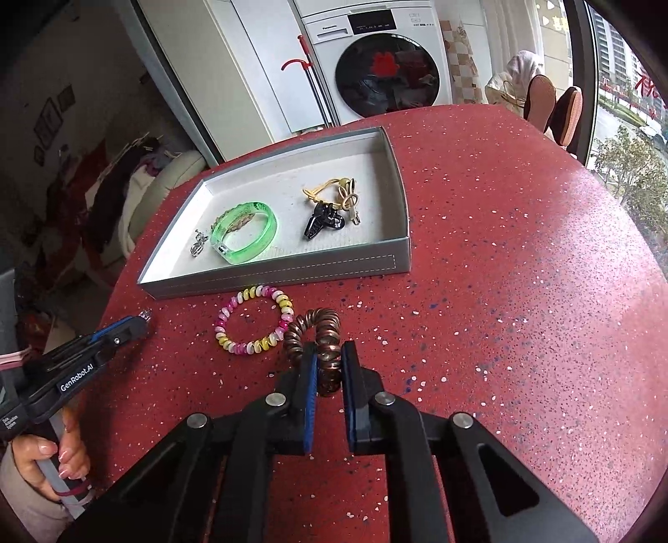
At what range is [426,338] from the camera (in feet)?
0.504

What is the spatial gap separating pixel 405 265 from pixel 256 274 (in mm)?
116

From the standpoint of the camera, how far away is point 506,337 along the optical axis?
134 mm

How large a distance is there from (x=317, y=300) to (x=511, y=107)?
3.463ft

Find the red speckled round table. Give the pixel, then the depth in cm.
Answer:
[522,271], 15.4 cm

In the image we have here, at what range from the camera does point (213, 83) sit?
27.96 inches

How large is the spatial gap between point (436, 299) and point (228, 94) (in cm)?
108.1

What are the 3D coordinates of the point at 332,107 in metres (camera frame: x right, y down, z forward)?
(0.024, -0.834, 1.001)

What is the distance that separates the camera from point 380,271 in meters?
0.187

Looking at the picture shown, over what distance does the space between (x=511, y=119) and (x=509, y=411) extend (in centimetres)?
45.9

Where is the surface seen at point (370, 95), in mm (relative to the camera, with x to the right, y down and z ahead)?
(210, -904, 968)

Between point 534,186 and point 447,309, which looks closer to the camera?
point 447,309

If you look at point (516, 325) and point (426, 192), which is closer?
point (516, 325)

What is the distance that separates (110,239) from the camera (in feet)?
2.874

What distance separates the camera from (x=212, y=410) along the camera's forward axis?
16.6 cm

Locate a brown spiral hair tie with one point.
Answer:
(322, 334)

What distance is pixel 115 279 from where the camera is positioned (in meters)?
1.070

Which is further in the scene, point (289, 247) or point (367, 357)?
point (289, 247)

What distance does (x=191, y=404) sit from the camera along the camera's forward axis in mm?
174
